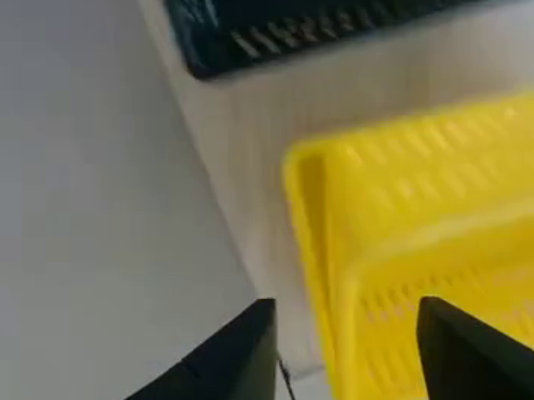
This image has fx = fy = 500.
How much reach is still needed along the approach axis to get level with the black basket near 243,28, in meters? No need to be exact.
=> 0.07 m
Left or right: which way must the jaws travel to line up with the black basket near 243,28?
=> left
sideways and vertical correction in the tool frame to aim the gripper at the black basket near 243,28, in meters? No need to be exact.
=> left: 0.03 m, up: 0.06 m
